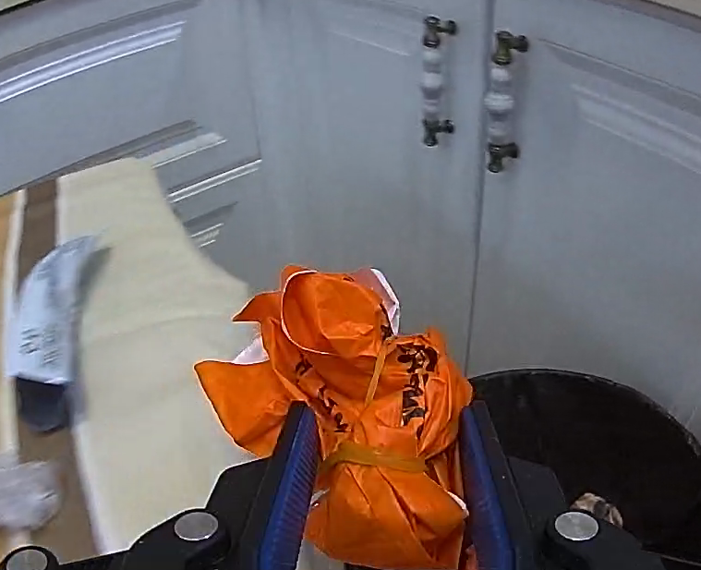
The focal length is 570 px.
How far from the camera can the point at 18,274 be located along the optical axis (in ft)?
0.988

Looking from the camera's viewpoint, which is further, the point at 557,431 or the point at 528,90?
the point at 557,431

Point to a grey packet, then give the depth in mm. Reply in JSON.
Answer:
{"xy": [50, 329], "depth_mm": 216}

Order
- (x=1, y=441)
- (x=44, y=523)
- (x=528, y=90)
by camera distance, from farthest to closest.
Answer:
(x=528, y=90)
(x=1, y=441)
(x=44, y=523)

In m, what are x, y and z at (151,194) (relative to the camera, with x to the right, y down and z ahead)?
(-0.134, -0.060, 0.363)

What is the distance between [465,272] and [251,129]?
1.308ft

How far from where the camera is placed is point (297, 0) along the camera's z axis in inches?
24.50

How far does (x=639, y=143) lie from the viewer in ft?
1.130

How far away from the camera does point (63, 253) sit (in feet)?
0.863

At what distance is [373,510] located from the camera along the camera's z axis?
4.06 inches

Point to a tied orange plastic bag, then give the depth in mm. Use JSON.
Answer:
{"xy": [365, 421], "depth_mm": 112}

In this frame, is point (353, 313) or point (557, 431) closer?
point (353, 313)

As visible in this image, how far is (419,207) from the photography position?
598 millimetres

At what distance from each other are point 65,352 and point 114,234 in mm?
127

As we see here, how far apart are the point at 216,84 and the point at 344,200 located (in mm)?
236

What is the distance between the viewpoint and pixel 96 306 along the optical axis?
0.894ft

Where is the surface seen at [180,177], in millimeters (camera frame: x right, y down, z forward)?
(-239, -148, 765)

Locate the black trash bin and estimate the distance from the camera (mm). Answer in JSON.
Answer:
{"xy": [665, 449], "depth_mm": 384}

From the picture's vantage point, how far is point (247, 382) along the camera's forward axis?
0.134 meters

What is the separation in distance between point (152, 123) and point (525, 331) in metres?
0.527
